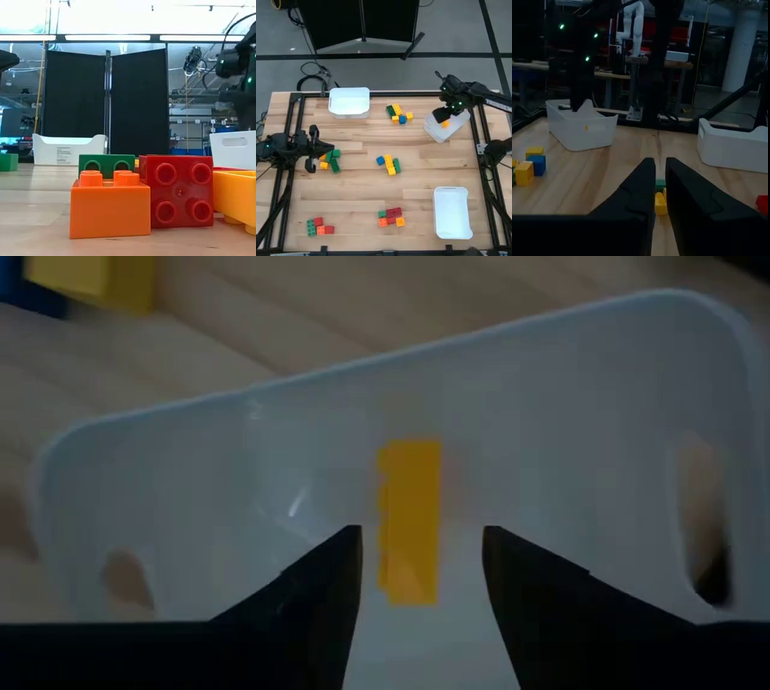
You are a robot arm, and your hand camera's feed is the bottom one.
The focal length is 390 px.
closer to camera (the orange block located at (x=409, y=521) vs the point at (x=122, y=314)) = orange block located at (x=409, y=521)
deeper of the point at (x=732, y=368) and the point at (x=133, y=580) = point at (x=133, y=580)
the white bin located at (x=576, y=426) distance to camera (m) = 0.176
